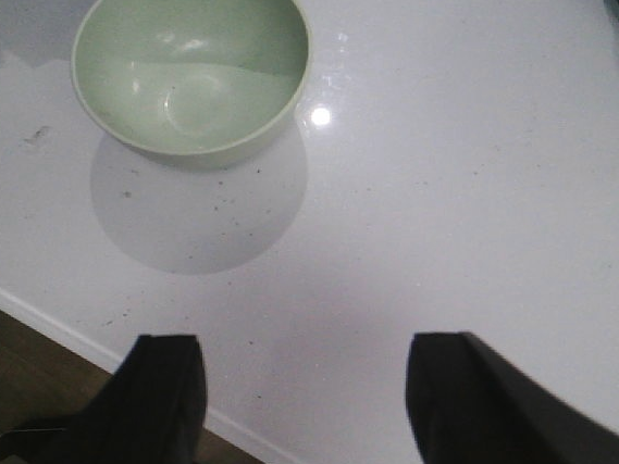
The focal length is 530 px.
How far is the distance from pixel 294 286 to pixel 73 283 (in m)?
0.127

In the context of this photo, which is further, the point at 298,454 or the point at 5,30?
the point at 5,30

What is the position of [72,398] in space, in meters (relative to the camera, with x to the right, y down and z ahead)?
(-0.433, 0.304, 0.975)

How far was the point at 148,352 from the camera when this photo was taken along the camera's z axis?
10.4cm

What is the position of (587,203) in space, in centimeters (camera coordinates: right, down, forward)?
(16.8, -1.7, 33.1)

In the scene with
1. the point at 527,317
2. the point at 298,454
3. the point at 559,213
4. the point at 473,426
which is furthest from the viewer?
the point at 559,213

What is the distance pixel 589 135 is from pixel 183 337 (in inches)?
12.83

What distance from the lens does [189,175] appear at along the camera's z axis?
330 millimetres

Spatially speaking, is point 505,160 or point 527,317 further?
point 505,160

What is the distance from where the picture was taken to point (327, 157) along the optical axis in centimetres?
33.8

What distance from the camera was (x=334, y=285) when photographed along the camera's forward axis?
1.013 feet

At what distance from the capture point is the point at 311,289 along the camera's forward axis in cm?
30.7

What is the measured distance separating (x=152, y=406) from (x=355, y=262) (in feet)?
0.757

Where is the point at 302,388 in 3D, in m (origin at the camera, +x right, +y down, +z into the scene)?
(-0.004, 0.084, 0.288)

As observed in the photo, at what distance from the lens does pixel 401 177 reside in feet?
1.098

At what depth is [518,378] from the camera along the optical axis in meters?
0.093

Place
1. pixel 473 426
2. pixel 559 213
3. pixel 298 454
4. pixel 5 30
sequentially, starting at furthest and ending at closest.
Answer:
pixel 5 30 > pixel 559 213 > pixel 298 454 > pixel 473 426

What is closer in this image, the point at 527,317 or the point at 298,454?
the point at 298,454

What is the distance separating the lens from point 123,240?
1.033 feet

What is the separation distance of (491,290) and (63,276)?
0.804 feet

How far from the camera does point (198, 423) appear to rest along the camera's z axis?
109 mm

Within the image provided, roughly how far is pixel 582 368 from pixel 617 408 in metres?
0.025

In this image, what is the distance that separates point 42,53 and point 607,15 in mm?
392
